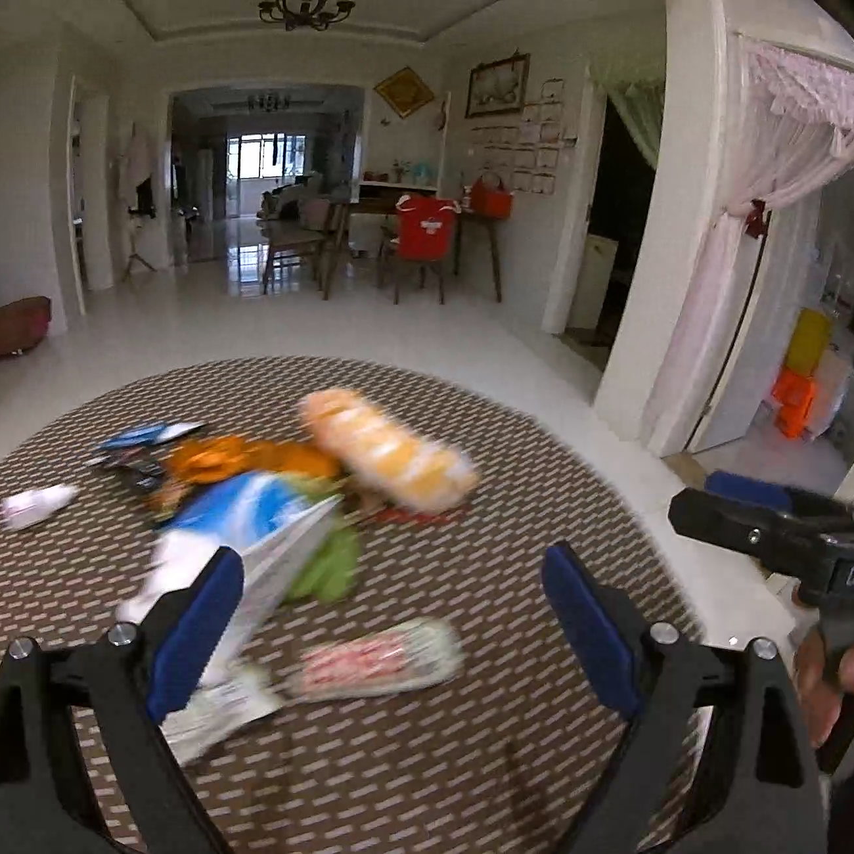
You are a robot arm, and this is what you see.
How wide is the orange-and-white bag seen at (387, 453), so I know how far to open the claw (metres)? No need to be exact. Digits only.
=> 0.05
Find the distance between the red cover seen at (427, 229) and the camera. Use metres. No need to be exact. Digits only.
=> 2.66
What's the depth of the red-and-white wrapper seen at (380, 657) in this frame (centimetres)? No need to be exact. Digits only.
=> 17
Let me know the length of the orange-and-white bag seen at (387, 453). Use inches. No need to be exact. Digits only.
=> 5
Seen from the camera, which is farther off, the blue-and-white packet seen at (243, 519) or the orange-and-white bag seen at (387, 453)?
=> orange-and-white bag
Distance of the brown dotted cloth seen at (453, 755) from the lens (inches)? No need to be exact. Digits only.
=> 5
